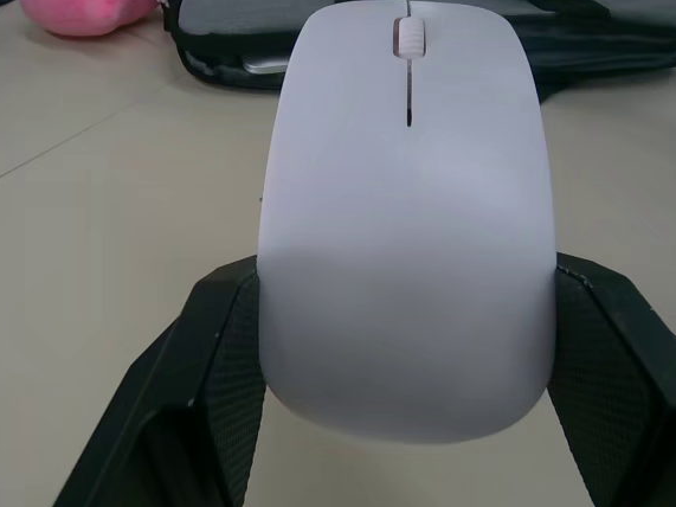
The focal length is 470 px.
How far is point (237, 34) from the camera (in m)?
0.30
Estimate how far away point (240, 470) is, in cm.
6.7
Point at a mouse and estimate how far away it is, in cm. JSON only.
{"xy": [406, 267], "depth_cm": 7.7}
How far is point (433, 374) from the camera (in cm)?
7.5
